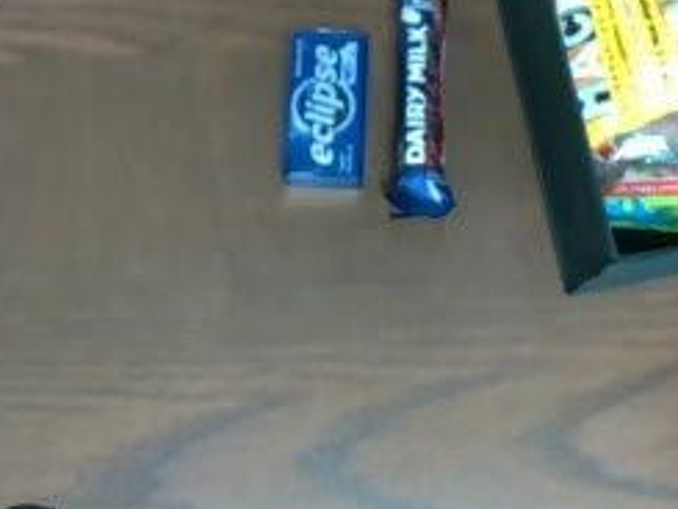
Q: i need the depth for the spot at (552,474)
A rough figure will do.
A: About 0.43m
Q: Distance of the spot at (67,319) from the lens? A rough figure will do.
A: About 0.46m
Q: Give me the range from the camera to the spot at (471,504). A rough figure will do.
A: About 0.43m
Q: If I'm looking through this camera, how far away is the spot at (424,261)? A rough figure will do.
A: About 0.46m
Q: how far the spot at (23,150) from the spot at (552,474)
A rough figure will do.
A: About 0.31m
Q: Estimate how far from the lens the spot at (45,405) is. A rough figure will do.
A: About 0.45m
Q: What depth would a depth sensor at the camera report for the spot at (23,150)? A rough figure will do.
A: About 0.47m
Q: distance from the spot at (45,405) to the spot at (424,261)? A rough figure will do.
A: About 0.19m
